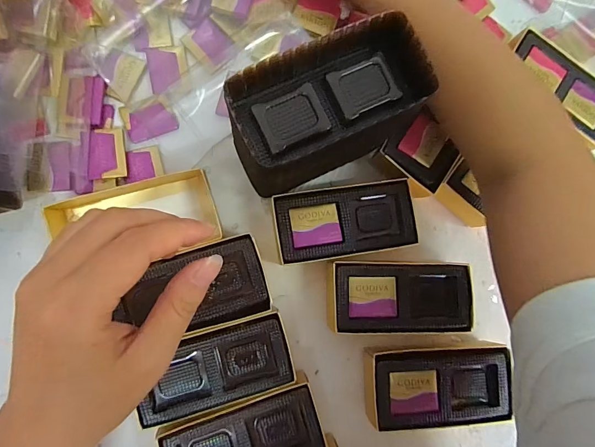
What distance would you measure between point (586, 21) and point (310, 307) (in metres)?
0.404

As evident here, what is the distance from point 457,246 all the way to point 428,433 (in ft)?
0.538

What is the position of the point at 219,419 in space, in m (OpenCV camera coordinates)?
(-0.058, 0.145, 0.264)

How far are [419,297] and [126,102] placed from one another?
0.290 m

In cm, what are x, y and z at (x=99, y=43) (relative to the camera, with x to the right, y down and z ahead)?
(-16.3, -14.8, 29.2)

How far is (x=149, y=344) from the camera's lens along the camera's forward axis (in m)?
0.155

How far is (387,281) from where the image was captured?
0.284 metres

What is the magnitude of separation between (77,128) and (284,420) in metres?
0.279

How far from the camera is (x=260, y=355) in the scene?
270 mm

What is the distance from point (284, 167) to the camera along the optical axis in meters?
0.277

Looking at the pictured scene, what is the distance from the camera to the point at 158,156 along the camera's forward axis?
297 millimetres

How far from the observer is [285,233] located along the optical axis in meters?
0.278

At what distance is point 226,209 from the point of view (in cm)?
30.6

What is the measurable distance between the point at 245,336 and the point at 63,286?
0.511ft

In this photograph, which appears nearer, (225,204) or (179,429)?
(179,429)

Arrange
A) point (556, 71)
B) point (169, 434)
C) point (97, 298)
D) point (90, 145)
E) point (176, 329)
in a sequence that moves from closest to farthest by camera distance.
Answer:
point (97, 298)
point (176, 329)
point (169, 434)
point (90, 145)
point (556, 71)

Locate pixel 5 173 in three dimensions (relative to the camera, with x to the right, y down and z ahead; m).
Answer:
(-0.221, -0.037, 0.269)

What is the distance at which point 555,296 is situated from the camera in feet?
0.609

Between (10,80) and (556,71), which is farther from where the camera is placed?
(556,71)

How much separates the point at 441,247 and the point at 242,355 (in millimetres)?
199

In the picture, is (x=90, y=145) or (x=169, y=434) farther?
(x=90, y=145)

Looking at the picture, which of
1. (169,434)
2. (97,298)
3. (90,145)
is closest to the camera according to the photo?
(97,298)

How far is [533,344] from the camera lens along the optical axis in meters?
0.191
